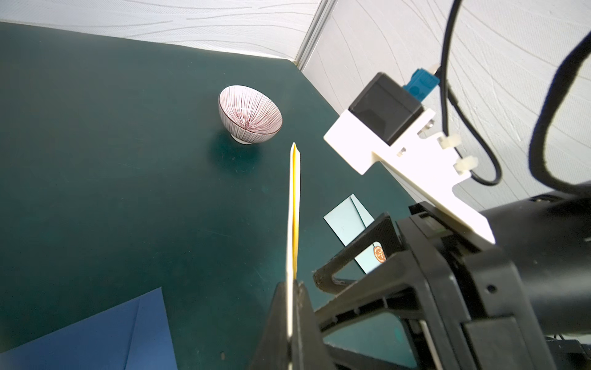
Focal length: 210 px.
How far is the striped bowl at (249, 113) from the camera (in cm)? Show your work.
True span ≈ 11.5 cm
Edge pixels: (228, 86), (268, 139)
Span in pixels = √((268 − 228)² + (139 − 86)²) = 66 px
Distance = focal length × true span ÷ span in pixels = 210 × 11.5 ÷ 66 = 36.6 cm
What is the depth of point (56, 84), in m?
0.28
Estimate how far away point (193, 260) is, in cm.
23.7
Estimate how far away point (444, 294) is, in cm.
7.9
